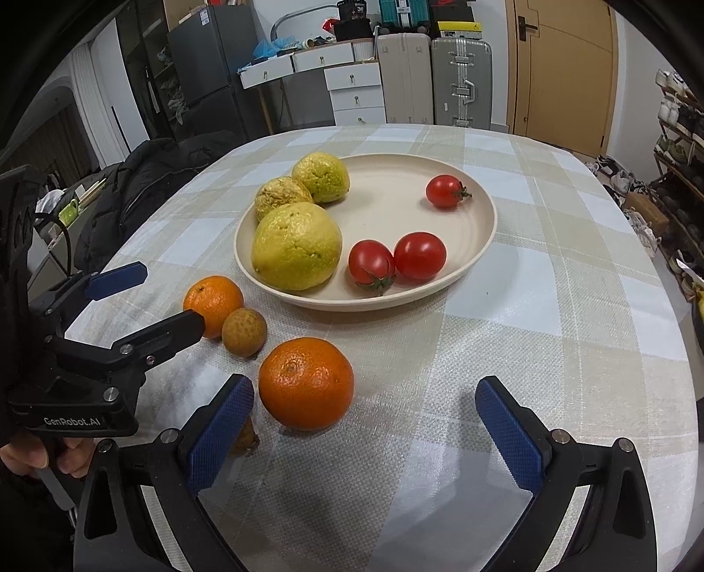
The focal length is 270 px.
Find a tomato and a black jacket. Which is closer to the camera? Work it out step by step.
Tomato: at (419, 253), depth ≈ 16.0 cm
Black jacket: at (159, 165), depth ≈ 59.5 cm
Comparison: 16.0 < 59.5
Closer: tomato
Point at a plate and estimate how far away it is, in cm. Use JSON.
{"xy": [385, 205], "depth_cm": 24.4}
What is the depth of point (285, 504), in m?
0.105
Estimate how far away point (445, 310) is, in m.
0.167
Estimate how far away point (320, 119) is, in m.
2.041
